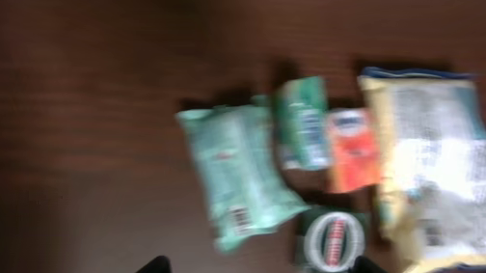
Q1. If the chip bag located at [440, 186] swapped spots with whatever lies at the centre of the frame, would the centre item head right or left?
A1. right

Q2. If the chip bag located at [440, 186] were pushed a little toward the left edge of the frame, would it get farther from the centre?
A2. no

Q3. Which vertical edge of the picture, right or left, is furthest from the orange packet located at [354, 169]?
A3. left

